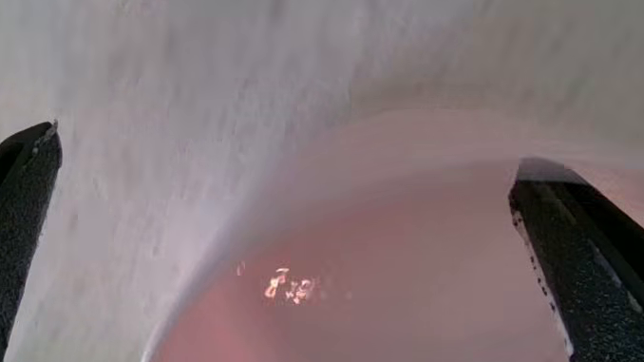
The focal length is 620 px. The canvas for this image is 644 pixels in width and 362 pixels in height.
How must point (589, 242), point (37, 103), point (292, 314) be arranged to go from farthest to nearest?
point (292, 314), point (37, 103), point (589, 242)

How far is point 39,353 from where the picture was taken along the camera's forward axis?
167 mm

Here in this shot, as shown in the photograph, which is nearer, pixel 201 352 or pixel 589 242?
pixel 589 242

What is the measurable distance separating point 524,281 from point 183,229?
3.51 inches

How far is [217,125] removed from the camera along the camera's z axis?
13.9 cm

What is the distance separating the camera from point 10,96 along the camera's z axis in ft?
0.42

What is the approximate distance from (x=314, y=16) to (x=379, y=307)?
3.16 inches

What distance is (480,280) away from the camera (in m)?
0.17

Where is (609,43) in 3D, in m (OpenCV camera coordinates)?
(0.060, -0.029, 0.140)

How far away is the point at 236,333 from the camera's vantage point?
0.17 meters

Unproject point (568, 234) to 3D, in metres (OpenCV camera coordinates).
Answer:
(0.040, 0.009, 0.109)

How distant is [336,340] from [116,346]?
6.2cm

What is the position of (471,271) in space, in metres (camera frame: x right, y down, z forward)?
(0.037, 0.023, 0.166)

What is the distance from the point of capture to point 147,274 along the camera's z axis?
0.16 metres

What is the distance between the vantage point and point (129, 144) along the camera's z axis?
139 millimetres

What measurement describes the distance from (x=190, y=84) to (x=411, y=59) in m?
0.05

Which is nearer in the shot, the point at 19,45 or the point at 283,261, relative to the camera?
the point at 19,45

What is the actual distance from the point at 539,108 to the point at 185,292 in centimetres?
9.7

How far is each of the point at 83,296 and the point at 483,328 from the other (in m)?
0.11

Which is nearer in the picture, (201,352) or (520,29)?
(520,29)

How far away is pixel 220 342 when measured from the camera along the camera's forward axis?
0.17 meters

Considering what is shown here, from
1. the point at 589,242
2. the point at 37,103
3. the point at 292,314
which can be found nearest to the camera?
the point at 589,242

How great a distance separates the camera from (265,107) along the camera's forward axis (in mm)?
138
